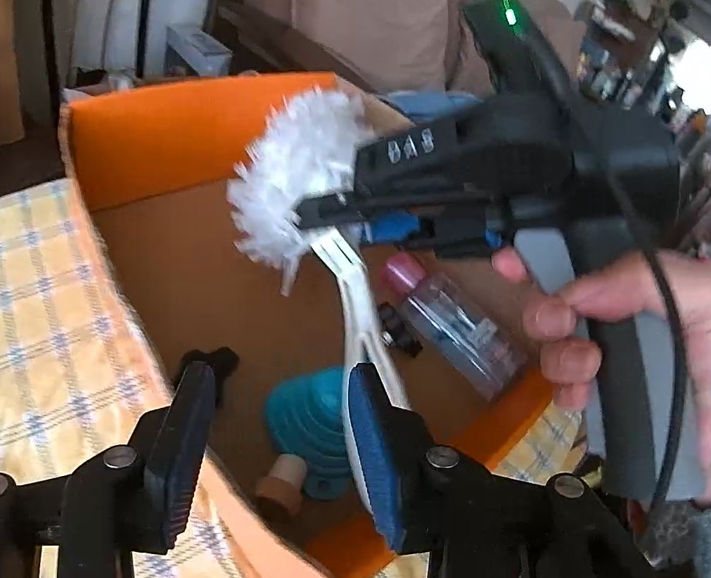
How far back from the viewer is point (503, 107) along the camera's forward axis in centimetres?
12.9

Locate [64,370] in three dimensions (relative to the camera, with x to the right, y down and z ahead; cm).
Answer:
(-16.1, 4.9, 20.1)

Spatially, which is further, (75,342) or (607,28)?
(607,28)

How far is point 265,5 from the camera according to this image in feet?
2.723

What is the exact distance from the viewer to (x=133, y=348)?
22.7cm

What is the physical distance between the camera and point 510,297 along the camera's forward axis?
31.4 cm

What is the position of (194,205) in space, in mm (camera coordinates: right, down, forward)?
(-123, -64, 314)

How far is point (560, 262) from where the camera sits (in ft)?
0.512

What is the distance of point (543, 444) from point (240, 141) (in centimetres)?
33.1

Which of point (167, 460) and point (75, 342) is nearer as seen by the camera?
point (167, 460)

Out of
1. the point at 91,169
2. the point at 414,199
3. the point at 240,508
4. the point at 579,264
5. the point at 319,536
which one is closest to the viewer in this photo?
the point at 240,508

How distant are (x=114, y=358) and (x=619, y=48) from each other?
3.097 meters

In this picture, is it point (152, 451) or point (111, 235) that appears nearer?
point (152, 451)

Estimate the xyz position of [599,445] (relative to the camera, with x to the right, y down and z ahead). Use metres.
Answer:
(0.089, 0.055, 0.131)

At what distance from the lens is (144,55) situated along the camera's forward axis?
31.65 inches

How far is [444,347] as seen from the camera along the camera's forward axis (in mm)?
297

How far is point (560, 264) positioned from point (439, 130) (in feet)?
0.226

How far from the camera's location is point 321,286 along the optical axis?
307 mm

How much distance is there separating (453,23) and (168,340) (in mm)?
1286

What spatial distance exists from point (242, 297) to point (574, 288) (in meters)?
0.203

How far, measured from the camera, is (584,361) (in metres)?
0.136

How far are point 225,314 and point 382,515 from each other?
0.207 metres

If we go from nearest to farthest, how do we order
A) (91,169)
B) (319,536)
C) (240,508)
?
(240,508)
(319,536)
(91,169)
